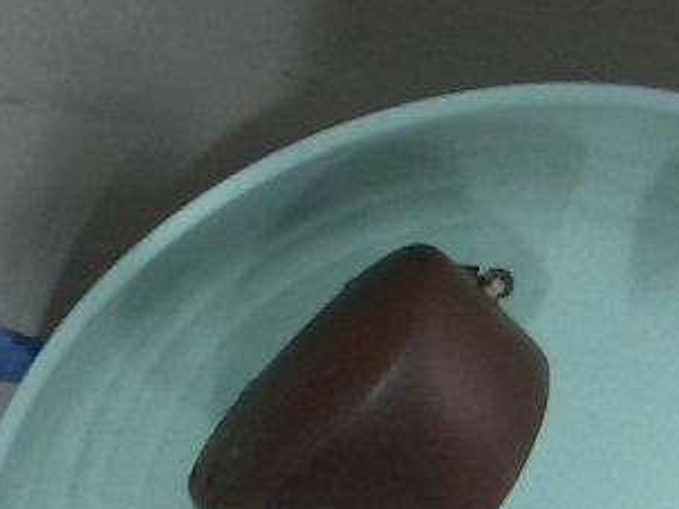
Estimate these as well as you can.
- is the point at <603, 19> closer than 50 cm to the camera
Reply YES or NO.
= YES
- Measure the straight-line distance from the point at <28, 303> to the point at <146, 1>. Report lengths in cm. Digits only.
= 6.0
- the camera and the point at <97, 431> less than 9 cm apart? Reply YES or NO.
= NO
